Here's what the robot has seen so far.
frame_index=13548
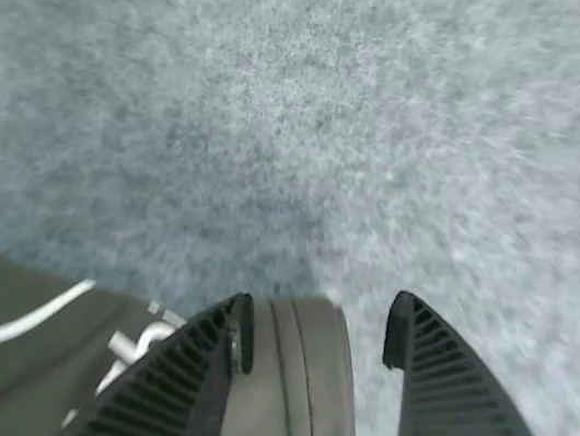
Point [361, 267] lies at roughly 0.160 metres from the camera.
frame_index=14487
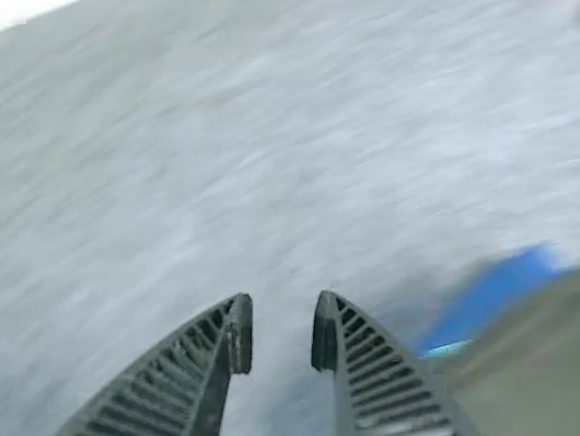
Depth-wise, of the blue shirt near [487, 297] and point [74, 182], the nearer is the blue shirt near [487, 297].
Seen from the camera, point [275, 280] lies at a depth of 0.315 metres.
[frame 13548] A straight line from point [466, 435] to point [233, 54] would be 0.134 metres long.
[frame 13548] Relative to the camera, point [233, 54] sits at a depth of 0.167 metres.
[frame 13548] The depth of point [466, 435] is 0.081 metres.
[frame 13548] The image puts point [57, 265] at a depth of 0.169 metres.
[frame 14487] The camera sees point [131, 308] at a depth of 0.312 metres.
